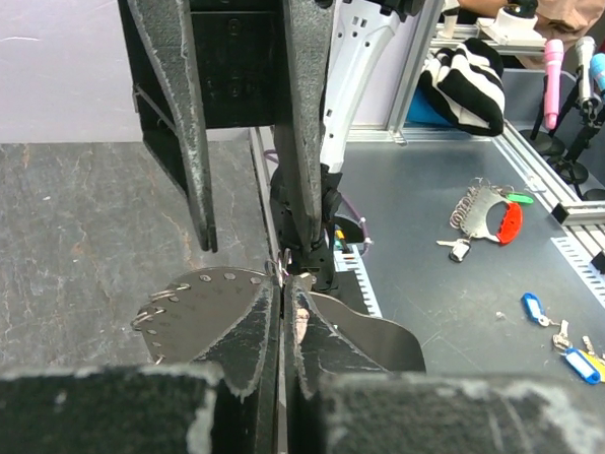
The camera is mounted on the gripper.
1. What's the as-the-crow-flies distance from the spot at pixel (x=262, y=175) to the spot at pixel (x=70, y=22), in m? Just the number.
0.379
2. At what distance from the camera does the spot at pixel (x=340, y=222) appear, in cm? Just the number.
69.7
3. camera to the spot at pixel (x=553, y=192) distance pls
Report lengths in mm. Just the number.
830
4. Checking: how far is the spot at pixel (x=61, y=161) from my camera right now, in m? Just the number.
0.718
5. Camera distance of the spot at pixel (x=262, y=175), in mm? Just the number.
755
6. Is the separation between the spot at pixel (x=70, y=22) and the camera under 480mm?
no
